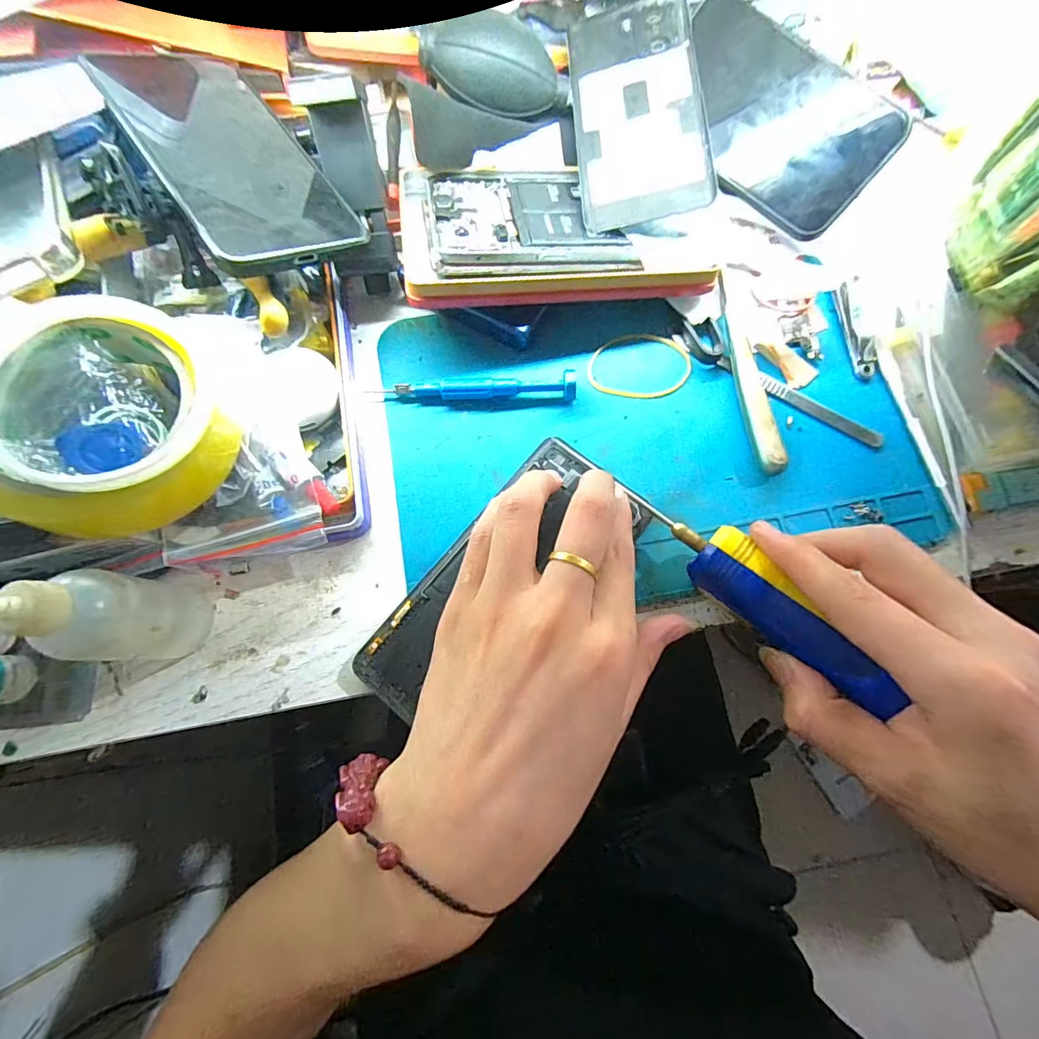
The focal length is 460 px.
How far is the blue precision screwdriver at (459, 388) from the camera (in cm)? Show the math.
Edge pixels: (367, 390), (576, 388)
Actual span parallel to the image plane ≈ 12.0 cm
Span in the image = √((576 - 367)² + (390 - 388)²) = 209 px
Depth = focal length · actual span / span in the image = 460 · 12.0 / 209 = 26.4 cm
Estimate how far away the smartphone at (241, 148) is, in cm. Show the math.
Edge pixels: (80, 58), (367, 240)
Actual span parallel to the image plane ≈ 17.4 cm
Span in the image = √((367 - 80)² + (240 - 58)²) = 340 px
Depth = focal length · actual span / span in the image = 460 · 17.4 / 340 = 23.5 cm
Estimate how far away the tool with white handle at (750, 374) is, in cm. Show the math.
Edge pixels: (720, 272), (780, 472)
Actual span parallel to the image plane ≈ 12.2 cm
Span in the image = √((780 - 720)² + (472 - 272)²) = 209 px
Depth = focal length · actual span / span in the image = 460 · 12.2 / 209 = 26.9 cm
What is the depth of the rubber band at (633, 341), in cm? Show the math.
Edge pixels: (586, 368), (692, 367)
Actual span parallel to the image plane ≈ 6.4 cm
Span in the image = √((692 - 586)² + (368 - 367)²) = 106 px
Depth = focal length · actual span / span in the image = 460 · 6.4 / 106 = 27.8 cm
